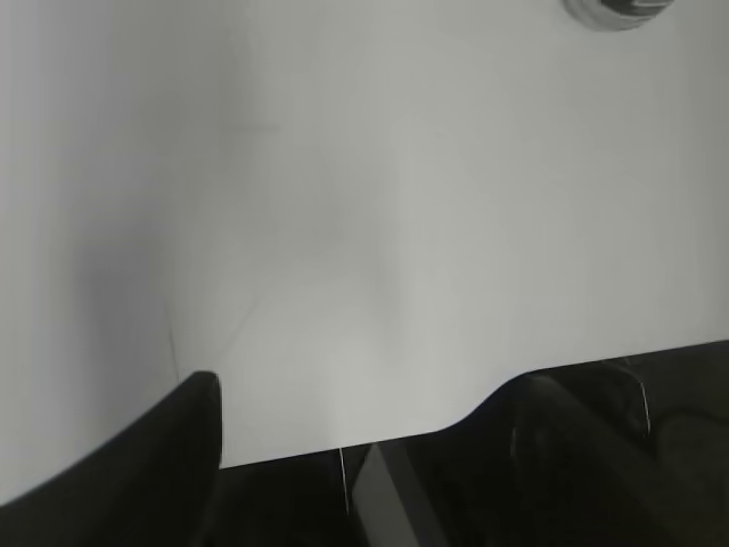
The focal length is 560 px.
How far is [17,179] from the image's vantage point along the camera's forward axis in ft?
1.056

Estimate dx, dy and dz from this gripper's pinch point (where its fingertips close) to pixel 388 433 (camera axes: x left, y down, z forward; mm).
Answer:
(-9, 64, 189)

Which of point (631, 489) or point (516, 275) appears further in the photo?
point (516, 275)

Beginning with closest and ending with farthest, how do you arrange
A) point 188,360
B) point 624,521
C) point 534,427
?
point 624,521
point 534,427
point 188,360

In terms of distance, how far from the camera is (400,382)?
311 mm

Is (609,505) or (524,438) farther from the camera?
(524,438)

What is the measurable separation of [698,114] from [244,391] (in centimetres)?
29.9

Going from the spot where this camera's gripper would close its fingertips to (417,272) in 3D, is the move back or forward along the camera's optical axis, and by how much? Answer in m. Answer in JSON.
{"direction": "forward", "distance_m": 0.195}

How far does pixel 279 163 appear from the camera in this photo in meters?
0.321

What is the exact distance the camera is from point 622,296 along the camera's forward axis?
0.312 meters

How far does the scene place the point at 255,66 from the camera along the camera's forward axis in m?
0.325

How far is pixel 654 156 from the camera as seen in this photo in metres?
0.318

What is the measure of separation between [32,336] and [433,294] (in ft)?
0.740

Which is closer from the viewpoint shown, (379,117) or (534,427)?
(534,427)

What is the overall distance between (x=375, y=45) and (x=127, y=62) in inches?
5.66

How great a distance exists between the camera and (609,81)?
32.1cm

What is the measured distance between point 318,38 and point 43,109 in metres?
0.163

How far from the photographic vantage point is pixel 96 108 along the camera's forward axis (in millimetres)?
324

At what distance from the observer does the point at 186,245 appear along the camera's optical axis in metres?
0.318

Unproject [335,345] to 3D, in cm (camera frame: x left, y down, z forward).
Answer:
(1.8, 4.9, 31.3)

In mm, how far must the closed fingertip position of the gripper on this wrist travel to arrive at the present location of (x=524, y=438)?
31

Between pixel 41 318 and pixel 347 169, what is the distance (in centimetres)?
19.1

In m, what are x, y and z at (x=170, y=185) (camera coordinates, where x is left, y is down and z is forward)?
(0.113, -0.041, 0.321)

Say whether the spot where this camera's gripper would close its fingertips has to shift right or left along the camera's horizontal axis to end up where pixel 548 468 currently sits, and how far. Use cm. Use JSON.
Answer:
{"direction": "right", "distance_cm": 3.1}

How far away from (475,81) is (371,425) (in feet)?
0.667

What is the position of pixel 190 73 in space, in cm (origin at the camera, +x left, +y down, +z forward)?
(10.2, -10.6, 32.5)

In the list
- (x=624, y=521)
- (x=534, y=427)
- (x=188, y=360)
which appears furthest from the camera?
(x=188, y=360)
